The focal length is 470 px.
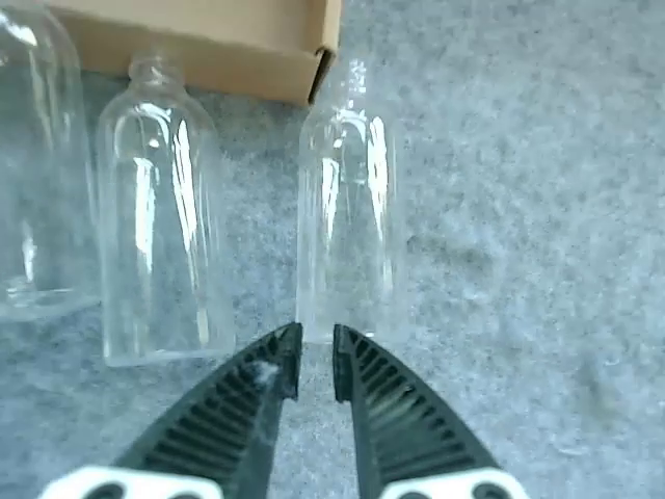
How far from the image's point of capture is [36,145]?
0.18 meters

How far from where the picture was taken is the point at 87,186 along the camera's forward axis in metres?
0.18

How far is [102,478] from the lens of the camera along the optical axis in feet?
0.23

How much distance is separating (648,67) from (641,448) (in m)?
0.20

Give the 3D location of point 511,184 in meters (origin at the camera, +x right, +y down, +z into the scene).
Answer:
(0.079, -0.031, 0.222)

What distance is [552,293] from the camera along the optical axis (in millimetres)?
215

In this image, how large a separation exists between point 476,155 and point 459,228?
37 mm

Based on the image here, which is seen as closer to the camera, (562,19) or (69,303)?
(69,303)

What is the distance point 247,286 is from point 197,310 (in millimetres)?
21

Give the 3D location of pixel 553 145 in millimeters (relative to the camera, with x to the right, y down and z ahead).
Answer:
(103, -52, 231)

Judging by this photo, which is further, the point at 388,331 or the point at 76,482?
the point at 388,331

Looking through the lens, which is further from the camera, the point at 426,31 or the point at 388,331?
the point at 426,31

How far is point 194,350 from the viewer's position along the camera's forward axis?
17.9cm

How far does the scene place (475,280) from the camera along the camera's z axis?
209 millimetres

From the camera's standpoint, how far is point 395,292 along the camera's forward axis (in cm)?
20.0

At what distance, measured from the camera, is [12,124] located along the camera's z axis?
17.9 cm

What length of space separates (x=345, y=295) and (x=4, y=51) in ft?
0.50

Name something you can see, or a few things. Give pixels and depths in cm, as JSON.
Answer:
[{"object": "bottle", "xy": [348, 207], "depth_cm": 20.2}, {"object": "box", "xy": [207, 47], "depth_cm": 17.2}]
